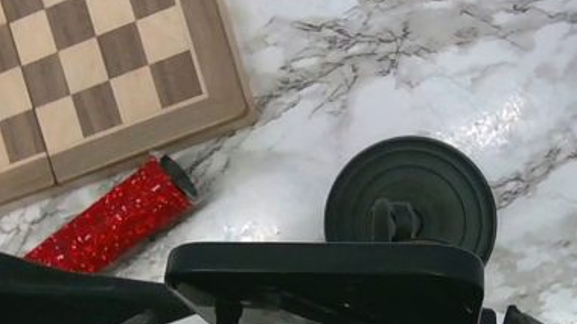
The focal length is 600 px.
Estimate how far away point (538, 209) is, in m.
0.39
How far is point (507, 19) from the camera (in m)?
0.38
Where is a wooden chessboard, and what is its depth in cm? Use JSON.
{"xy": [31, 20], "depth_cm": 40.5}
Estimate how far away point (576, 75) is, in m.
0.38
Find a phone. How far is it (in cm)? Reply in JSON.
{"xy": [320, 282], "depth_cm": 12.7}
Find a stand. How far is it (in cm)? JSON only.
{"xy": [411, 195], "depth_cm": 38.9}
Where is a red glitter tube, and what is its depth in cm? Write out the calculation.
Location: (114, 215)
Edges: (95, 202), (132, 249)
Apparent size = sqrt((132 - 95)**2 + (249 - 202)**2) = 60 px
True size ~ 3.8 cm
Distance = focal length * true size / apparent size = 600 * 3.8 / 60 = 38.0 cm
